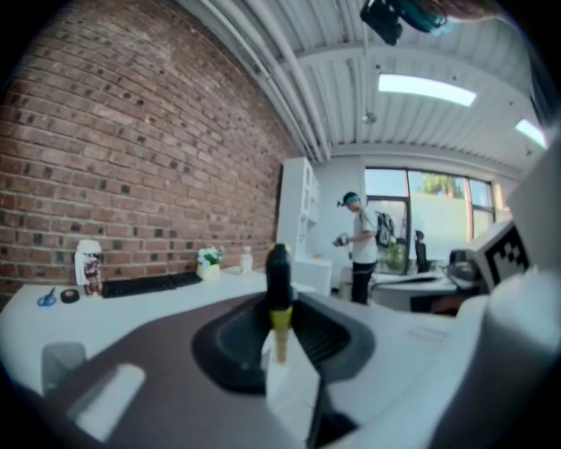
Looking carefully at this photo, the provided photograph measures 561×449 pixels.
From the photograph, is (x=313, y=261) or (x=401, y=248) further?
(x=401, y=248)

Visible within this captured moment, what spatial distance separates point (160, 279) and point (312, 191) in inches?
68.63

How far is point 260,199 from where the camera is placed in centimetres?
124.5

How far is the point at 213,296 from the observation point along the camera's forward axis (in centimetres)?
48.4

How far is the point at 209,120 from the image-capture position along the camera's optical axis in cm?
67.5

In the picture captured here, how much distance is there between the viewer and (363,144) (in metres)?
2.200

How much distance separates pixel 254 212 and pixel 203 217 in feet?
1.667

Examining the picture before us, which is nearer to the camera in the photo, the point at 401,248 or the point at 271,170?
the point at 271,170

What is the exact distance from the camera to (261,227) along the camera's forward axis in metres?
1.290

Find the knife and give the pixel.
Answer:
(278, 291)

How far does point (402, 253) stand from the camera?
6.975 ft

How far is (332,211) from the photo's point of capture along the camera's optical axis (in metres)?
2.394

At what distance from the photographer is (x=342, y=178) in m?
2.394

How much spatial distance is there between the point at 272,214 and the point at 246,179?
0.524 metres

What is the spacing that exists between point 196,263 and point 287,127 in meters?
1.940

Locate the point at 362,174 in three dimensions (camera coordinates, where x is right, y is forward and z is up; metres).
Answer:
(1.541, 2.267, 0.947)

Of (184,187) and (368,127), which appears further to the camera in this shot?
(368,127)

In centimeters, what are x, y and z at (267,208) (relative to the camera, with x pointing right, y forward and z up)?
(-13.3, 136.9, 16.1)
